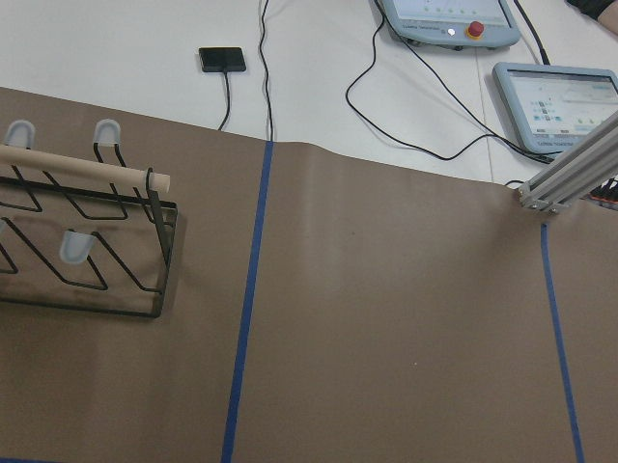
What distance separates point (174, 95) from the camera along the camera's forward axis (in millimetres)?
719

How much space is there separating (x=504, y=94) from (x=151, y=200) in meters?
0.76

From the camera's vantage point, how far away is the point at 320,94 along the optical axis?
31.19 inches

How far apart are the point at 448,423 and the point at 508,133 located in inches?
22.96

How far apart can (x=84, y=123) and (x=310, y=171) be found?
0.931ft

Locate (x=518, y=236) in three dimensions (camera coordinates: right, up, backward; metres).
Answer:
(0.290, -0.005, -0.621)

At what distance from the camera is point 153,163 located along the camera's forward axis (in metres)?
0.55

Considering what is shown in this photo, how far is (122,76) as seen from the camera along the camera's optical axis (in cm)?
71.2

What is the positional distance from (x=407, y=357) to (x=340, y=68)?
549 mm

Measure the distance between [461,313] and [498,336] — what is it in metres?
0.05

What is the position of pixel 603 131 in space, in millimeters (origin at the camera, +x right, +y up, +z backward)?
(335, 116, -509)

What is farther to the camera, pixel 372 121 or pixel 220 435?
pixel 372 121

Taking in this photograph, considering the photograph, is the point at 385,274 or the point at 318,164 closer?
the point at 385,274

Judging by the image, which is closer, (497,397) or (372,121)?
(497,397)

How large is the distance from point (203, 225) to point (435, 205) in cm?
31.1

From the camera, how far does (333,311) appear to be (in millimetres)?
518

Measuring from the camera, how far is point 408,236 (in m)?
0.58

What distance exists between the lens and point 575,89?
91.0 cm

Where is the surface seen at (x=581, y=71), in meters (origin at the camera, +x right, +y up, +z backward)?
(0.567, 0.336, -0.928)

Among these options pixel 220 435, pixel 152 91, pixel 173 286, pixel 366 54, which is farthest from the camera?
pixel 366 54

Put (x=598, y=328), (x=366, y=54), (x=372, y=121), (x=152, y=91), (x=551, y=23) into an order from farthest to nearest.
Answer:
1. (x=551, y=23)
2. (x=366, y=54)
3. (x=372, y=121)
4. (x=152, y=91)
5. (x=598, y=328)

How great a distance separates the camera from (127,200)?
20.07 inches

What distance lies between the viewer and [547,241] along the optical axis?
0.63 m
